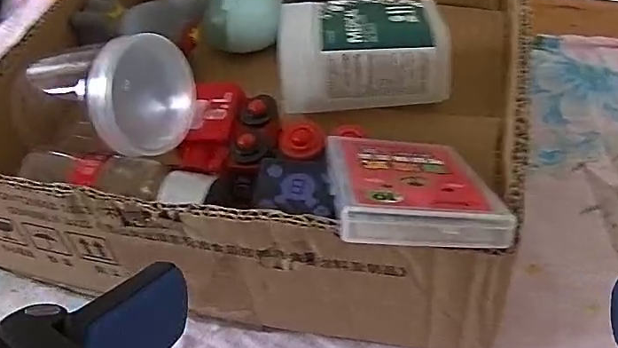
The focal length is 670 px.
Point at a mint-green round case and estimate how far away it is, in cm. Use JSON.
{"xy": [245, 18], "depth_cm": 37.6}
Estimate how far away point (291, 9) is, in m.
0.343
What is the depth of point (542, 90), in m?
0.387
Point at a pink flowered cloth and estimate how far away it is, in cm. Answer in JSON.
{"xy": [602, 151], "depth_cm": 35.0}
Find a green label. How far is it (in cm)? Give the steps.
Position in the image: (381, 25)
Endpoints: (320, 26), (429, 23)
Size in pixels = sqrt((429 - 320)^2 + (26 - 23)^2) = 109 px
Actual size: about 5.4 cm
Depth = focal length * actual size / size in pixels = 670 * 5.4 / 109 = 33.2 cm
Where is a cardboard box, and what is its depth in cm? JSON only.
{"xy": [283, 266], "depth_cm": 22.9}
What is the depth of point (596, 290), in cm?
28.6
